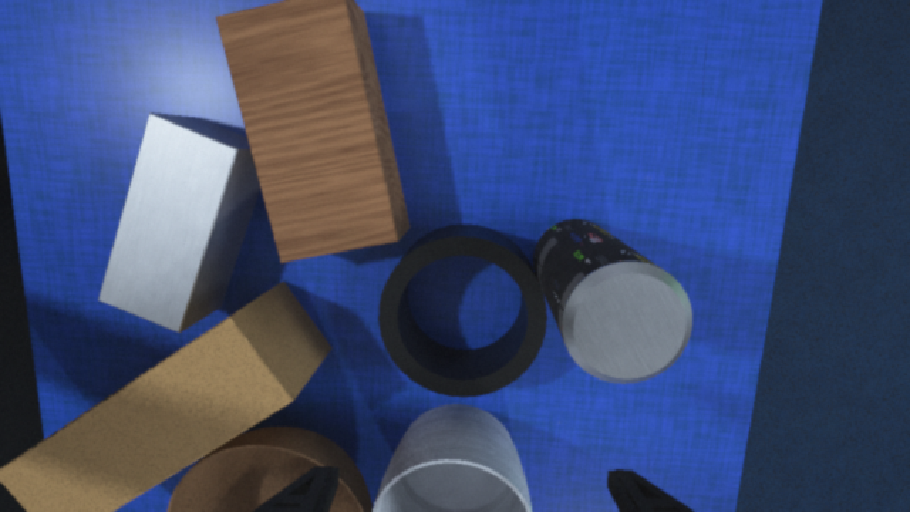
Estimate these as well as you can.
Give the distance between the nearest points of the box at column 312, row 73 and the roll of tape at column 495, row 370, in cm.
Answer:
1
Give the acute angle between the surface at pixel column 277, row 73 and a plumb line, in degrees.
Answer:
90
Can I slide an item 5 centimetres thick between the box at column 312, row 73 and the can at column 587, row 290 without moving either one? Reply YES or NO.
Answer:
YES
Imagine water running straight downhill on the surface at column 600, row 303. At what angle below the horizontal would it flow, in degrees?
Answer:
0
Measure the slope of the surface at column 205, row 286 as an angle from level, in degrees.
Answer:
90
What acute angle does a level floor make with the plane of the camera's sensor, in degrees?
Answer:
12
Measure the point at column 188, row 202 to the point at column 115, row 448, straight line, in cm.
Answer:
15
